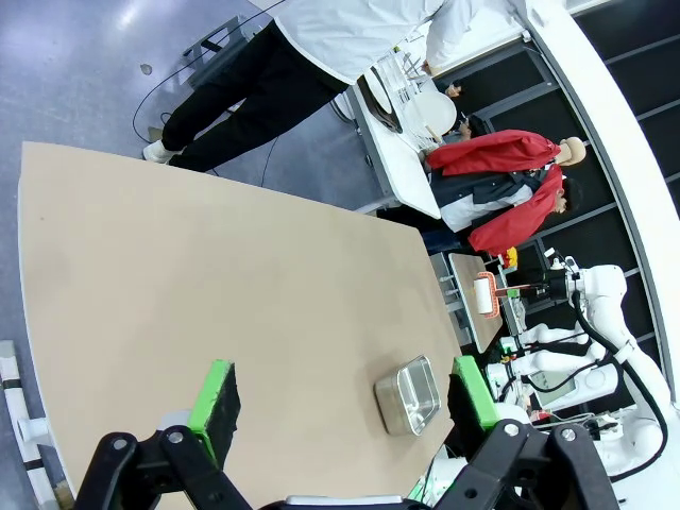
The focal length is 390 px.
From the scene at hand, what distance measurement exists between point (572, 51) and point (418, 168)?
375.6 cm

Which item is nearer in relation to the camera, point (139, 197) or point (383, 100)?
point (139, 197)

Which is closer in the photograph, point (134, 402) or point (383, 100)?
point (134, 402)

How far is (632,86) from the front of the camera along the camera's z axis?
3285 mm

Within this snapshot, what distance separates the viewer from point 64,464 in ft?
0.72

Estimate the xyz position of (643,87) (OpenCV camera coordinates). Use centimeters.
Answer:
(362.9, -206.8, 321.2)

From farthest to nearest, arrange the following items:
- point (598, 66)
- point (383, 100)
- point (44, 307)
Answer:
point (598, 66) → point (383, 100) → point (44, 307)

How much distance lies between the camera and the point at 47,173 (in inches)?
11.54

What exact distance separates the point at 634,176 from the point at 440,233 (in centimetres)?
300.4

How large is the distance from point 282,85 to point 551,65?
14.143ft

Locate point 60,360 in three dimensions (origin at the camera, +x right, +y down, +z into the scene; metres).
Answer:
(-0.233, 0.083, 0.256)

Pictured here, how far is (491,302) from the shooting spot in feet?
3.48

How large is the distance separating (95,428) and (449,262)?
1964 mm

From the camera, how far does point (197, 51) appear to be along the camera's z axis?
73.10 inches

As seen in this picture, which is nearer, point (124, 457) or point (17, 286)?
point (124, 457)

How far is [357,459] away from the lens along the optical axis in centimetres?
54.6

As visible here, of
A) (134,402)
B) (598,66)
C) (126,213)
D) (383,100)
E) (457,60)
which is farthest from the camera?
(457,60)

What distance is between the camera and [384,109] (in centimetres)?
146.7

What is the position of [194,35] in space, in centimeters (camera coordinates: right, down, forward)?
(-90.7, -142.4, 203.0)

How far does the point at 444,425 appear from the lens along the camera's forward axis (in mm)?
878

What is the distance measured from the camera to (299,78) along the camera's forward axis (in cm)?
104.8

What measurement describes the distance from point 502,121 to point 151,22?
12.816 feet

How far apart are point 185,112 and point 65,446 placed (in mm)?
1305
